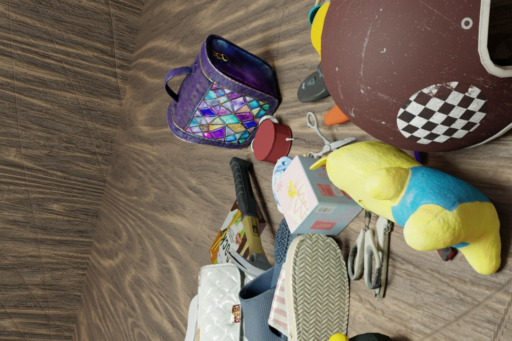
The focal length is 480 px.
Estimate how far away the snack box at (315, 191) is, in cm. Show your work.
Opposite edges: (285, 167), (342, 230)
Actual size parallel to the image plane: about 13.1 cm
Size in the image = sqrt((342 - 285)^2 + (230 - 167)^2) = 85 px
Distance from the camera = focal length * actual size / size in the image = 480 * 13.1 / 85 = 74.0 cm
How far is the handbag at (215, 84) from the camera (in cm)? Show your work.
Opposite edges: (164, 88), (279, 88)
Actual size parallel to the image plane: about 24.4 cm
Size in the image = 279 - 164 = 115 px
Distance from the camera = focal length * actual size / size in the image = 480 * 24.4 / 115 = 101.8 cm
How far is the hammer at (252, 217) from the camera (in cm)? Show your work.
Opposite edges: (230, 160), (253, 277)
Actual size parallel to the image plane: about 23.6 cm
Size in the image = sqrt((253 - 230)^2 + (277 - 160)^2) = 119 px
Distance from the camera = focal length * actual size / size in the image = 480 * 23.6 / 119 = 95.2 cm
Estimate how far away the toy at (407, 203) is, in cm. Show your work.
Opposite edges: (310, 167), (500, 261)
Actual size parallel to the image plane: about 24.1 cm
Size in the image = sqrt((500 - 310)^2 + (261 - 167)^2) = 212 px
Distance from the camera = focal length * actual size / size in the image = 480 * 24.1 / 212 = 54.6 cm
